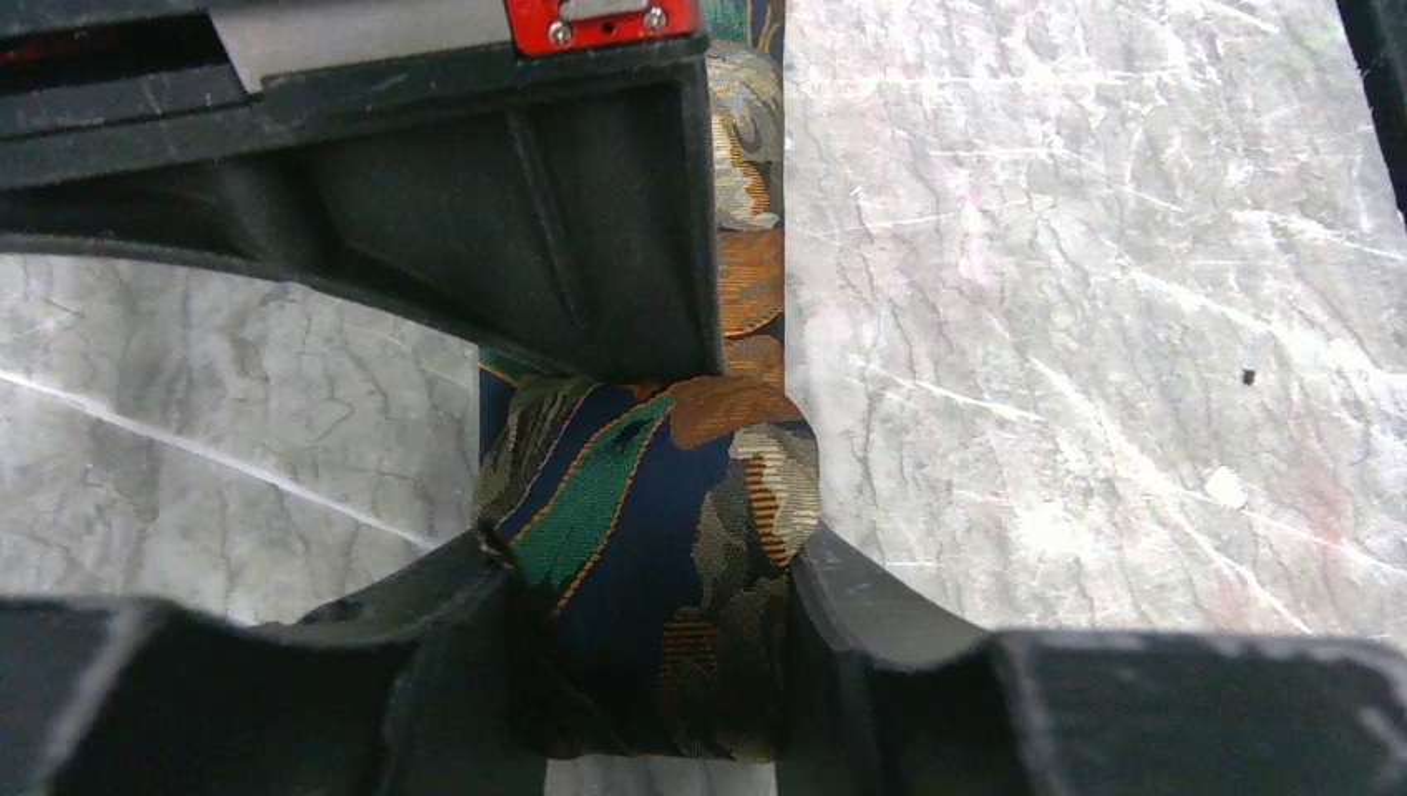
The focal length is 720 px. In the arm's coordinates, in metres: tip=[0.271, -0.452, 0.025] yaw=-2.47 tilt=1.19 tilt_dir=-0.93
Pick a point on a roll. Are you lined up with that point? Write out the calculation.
Roll: pixel (656, 548)
Spot straight below the gripper: (672, 486)
Offset right in the image ≈ -0.004 m
Offset up in the image ≈ -0.016 m
Image right, in the arm's axes = (cos(yaw), sin(yaw)) = (cos(-2.47), sin(-2.47)) = (-0.783, -0.622)
Image up, in the arm's axes = (-sin(yaw), cos(yaw)) = (0.622, -0.783)
Move = offset right * image right + offset up * image up = -0.004 * (-0.783, -0.622) + (-0.016) * (0.622, -0.783) = (-0.007, 0.015) m
Target = tip + move = (0.271, -0.452) + (-0.007, 0.015) = (0.264, -0.437) m
Length of the move = sqrt((-0.007)^2 + 0.015^2) = 0.017 m
Lined up (within 0.02 m)? 0.017 < 0.02, so yes
